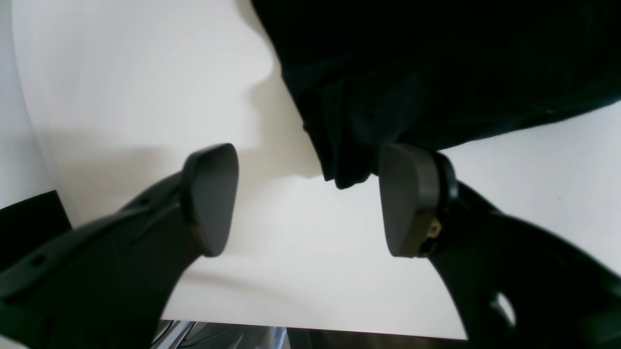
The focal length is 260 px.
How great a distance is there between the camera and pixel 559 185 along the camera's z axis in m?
0.147

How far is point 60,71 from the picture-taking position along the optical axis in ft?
0.727

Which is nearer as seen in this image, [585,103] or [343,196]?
[585,103]

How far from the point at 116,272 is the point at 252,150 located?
143 millimetres

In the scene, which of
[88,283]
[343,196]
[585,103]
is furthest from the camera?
[343,196]

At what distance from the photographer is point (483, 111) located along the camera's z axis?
14.0cm

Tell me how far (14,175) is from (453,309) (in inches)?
16.23

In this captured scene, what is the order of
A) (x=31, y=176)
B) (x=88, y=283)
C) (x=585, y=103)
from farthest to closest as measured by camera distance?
1. (x=31, y=176)
2. (x=585, y=103)
3. (x=88, y=283)

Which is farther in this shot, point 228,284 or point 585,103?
point 228,284

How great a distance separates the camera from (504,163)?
0.152 m

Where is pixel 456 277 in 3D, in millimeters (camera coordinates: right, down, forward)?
(40, 28, 74)

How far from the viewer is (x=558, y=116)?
0.132m

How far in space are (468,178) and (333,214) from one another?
9.1cm

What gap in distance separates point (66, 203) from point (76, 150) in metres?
0.070

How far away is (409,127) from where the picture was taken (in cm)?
15.3

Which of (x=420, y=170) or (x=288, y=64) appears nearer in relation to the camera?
(x=420, y=170)

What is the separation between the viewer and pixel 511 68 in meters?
0.130

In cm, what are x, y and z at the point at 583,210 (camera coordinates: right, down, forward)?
(15.2, 1.9, 14.7)

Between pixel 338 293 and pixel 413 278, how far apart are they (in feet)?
0.200

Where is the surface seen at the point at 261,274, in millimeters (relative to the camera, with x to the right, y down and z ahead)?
(-48, 86, 234)

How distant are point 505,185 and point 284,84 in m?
0.151

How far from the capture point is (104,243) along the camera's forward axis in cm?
5.8

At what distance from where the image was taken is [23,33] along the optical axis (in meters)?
0.221
